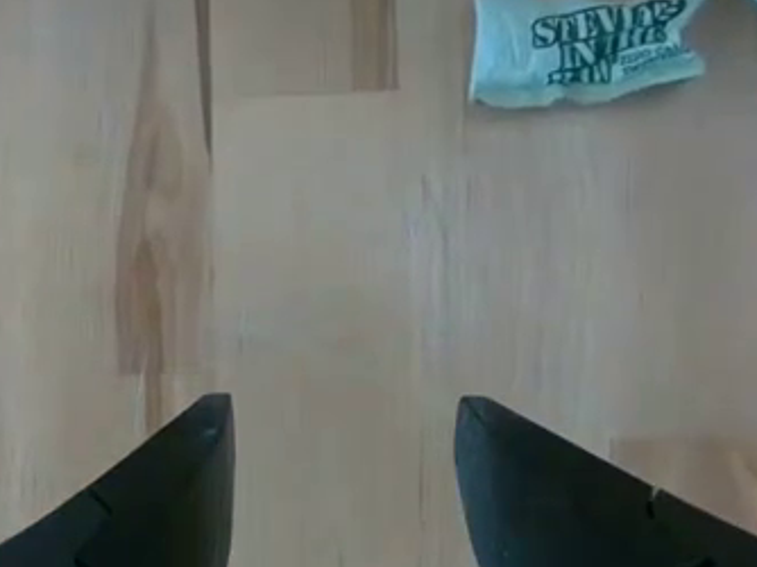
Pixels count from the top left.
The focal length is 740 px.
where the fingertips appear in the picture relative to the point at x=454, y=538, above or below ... above
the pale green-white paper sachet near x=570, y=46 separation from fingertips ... 10 cm
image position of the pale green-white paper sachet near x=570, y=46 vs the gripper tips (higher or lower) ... higher
